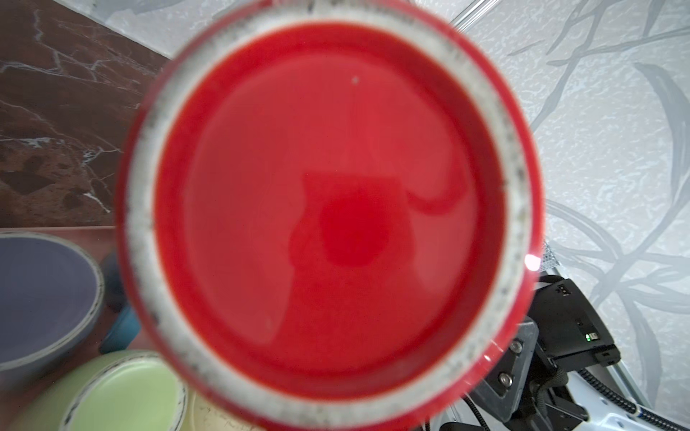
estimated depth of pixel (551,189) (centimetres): 56.7
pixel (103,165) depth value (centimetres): 27.7
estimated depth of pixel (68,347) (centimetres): 14.6
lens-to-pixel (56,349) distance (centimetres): 13.9
